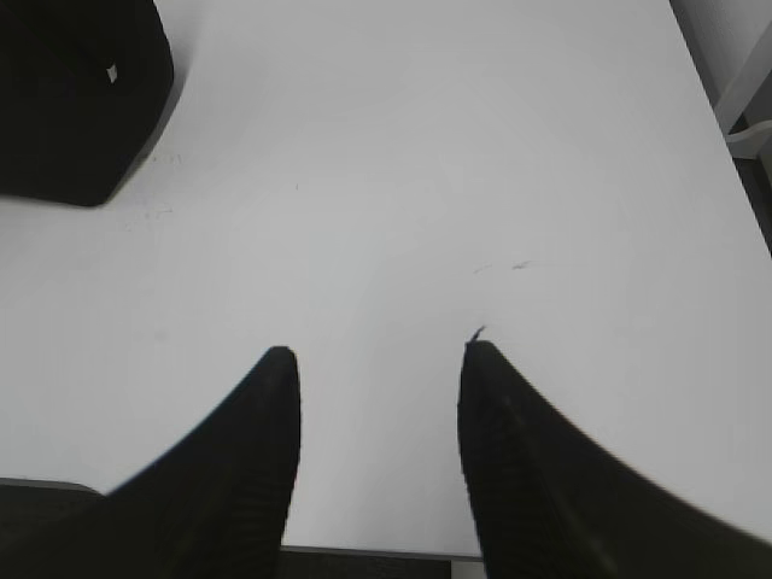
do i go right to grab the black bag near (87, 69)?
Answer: no
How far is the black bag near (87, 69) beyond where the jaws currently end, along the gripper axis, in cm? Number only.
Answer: 32.0
